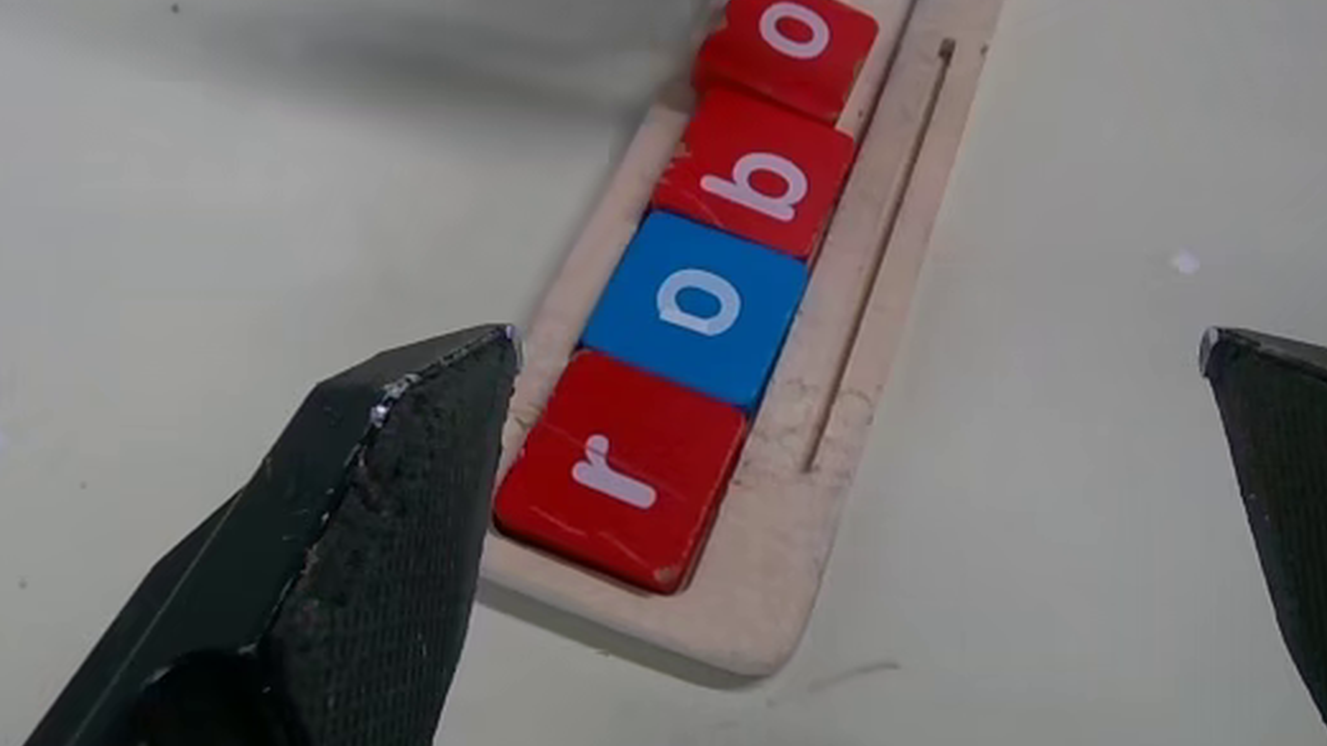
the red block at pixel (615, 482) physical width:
30 mm.
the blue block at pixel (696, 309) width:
31 mm.
